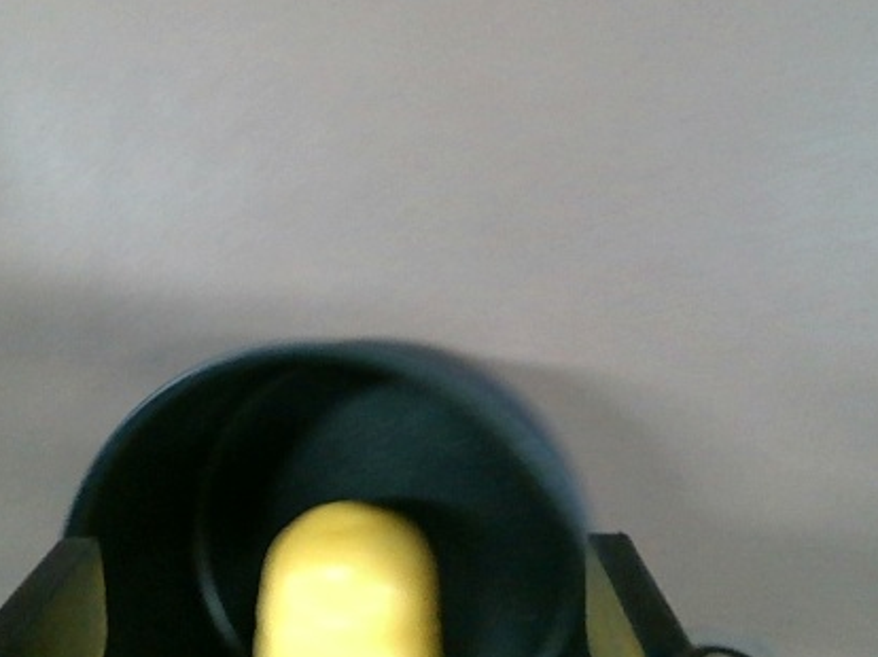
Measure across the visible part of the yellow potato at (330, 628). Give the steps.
True size ~ 6.2 cm
Edges: (257, 628), (440, 628)
Size in the image = 440 - 257 = 183 px
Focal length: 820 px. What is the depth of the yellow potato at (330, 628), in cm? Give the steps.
Depth = focal length * true size / size in the image = 820 * 6.2 / 183 = 27.8 cm
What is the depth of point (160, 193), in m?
0.34
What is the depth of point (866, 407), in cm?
27.9
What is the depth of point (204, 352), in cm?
33.6
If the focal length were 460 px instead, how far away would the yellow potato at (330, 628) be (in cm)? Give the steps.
Depth = focal length * true size / size in the image = 460 * 6.2 / 183 = 15.6 cm
